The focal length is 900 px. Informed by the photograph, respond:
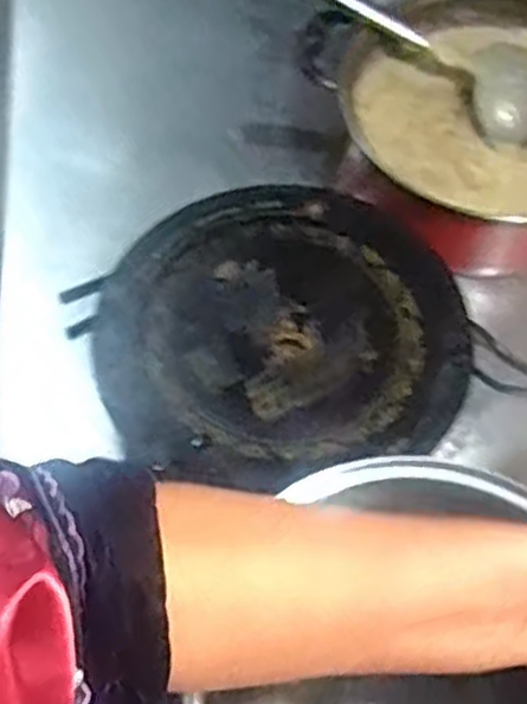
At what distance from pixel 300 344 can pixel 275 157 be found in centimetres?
25.8

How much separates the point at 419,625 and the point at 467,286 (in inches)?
20.65

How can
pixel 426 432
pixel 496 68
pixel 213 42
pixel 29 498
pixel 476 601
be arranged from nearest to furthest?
pixel 29 498 < pixel 476 601 < pixel 426 432 < pixel 496 68 < pixel 213 42

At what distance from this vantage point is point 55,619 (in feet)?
0.864

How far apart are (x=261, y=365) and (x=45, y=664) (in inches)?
16.80

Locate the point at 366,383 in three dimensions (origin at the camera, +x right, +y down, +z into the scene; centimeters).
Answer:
(7.6, 2.5, 67.2)

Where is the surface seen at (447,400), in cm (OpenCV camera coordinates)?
(13.3, 3.7, 66.1)

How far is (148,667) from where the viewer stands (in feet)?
1.054

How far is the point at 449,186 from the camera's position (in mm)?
796

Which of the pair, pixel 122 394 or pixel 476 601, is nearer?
pixel 476 601

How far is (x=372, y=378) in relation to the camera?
67.3cm

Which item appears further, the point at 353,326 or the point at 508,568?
the point at 353,326

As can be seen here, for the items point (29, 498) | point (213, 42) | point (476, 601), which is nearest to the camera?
point (29, 498)

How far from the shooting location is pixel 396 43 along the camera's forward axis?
85.7 cm

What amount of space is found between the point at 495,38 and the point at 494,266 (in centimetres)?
20.8

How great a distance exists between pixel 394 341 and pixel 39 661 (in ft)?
1.533

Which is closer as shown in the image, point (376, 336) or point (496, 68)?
point (376, 336)

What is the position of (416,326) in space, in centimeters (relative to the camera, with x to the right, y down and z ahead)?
(11.5, -1.6, 69.7)

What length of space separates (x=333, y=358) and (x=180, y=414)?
122mm

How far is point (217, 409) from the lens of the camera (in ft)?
2.155

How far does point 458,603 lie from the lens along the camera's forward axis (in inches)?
13.25

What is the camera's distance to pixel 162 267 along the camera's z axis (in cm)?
72.4

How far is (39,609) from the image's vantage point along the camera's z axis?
0.850 feet
